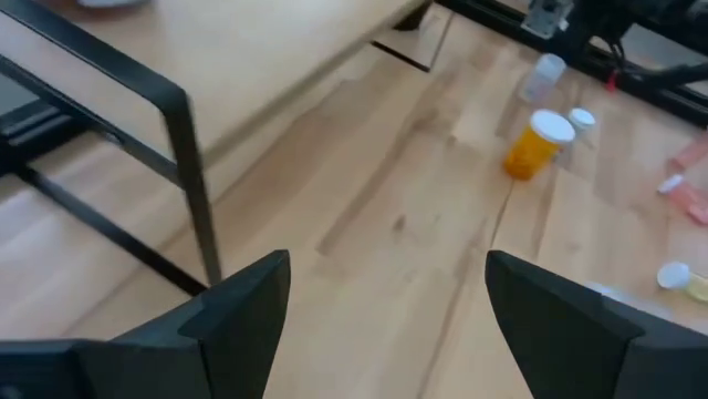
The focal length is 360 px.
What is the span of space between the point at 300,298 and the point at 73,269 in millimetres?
157

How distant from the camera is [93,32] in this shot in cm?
16.7

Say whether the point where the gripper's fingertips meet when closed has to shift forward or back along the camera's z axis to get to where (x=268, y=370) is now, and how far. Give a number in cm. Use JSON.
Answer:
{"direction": "back", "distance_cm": 2.1}

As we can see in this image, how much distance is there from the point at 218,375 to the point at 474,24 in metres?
0.677

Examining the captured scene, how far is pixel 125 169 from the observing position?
0.299 m

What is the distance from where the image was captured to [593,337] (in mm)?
64

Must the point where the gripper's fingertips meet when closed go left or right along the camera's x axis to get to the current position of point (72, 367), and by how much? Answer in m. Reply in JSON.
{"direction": "left", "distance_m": 0.039}

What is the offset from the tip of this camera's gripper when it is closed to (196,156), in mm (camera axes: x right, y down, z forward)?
(-71, -36, 25)

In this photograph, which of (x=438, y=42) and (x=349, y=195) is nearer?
(x=349, y=195)

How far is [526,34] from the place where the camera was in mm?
599

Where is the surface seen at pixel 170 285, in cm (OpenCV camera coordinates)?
(-13.2, 5.8, 25.2)

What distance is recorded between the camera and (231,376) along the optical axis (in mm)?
68

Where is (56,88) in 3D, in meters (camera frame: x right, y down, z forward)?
(-0.123, -0.047, 0.145)

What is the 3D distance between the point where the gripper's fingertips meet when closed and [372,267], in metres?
0.188

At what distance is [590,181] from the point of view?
1.387ft

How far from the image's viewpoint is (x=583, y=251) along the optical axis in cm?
35.6

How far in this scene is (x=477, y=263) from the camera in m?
0.320

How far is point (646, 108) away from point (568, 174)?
0.913 feet

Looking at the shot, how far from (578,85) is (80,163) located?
65.3 cm

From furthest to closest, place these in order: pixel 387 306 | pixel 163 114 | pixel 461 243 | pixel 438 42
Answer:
pixel 438 42 > pixel 461 243 > pixel 387 306 > pixel 163 114

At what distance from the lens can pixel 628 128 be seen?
20.28 inches

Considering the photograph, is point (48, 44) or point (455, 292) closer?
point (48, 44)

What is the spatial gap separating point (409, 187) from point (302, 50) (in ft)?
0.625

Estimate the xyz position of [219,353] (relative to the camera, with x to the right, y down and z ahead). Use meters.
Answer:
(-0.025, 0.027, 0.064)

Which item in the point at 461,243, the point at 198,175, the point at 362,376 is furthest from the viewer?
the point at 461,243

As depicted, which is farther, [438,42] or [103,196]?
[438,42]
